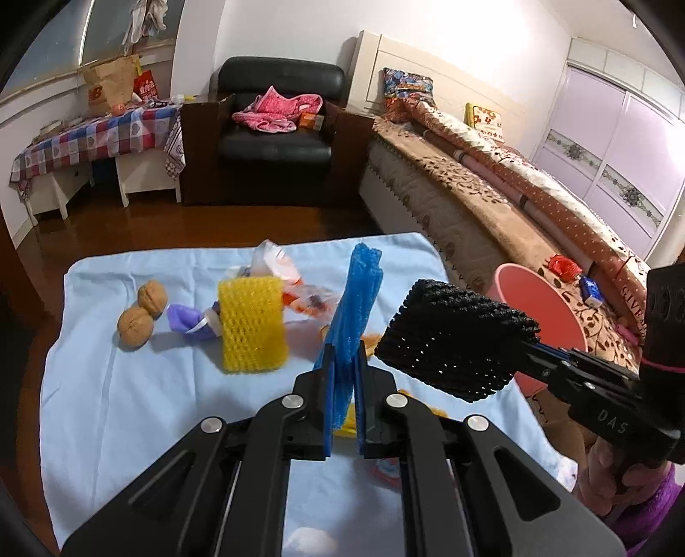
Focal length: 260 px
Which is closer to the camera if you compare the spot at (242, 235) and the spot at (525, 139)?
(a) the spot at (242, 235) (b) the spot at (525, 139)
(a)
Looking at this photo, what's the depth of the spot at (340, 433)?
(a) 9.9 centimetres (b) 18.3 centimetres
(b)
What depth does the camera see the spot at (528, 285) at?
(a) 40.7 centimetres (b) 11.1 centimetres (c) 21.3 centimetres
(a)
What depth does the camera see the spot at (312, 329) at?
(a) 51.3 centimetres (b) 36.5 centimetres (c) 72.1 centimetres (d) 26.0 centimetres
(d)
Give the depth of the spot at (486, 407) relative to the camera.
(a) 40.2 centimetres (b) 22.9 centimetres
(b)
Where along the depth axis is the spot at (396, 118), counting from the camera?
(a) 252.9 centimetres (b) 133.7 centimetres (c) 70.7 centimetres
(b)
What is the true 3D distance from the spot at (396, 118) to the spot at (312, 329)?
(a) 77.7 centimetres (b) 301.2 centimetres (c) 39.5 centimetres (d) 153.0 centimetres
(d)
